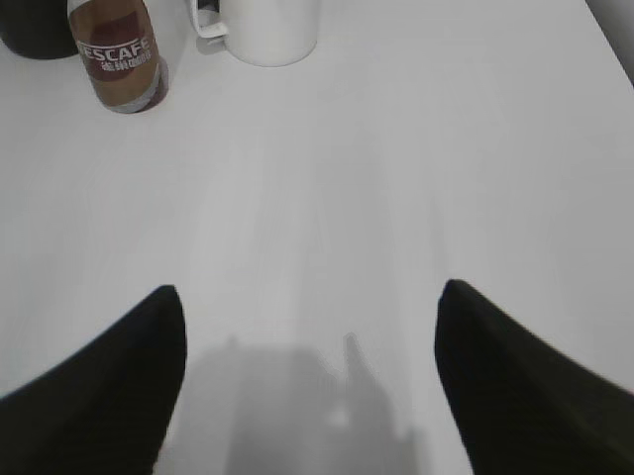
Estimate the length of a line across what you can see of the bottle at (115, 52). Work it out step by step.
Actual size ~ 4.9 cm
Edges: (84, 60), (155, 43)
Size in pixels = sqrt((155 - 84)**2 + (60 - 43)**2) = 73 px
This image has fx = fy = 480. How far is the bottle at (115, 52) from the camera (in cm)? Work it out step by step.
Distance = focal length * actual size / size in pixels = 480 * 4.9 / 73 = 32.2 cm
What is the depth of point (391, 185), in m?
0.34
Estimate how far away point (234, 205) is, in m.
0.33
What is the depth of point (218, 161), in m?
0.35
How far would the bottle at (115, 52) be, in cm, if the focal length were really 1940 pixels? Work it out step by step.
Distance = focal length * actual size / size in pixels = 1940 * 4.9 / 73 = 130.2 cm
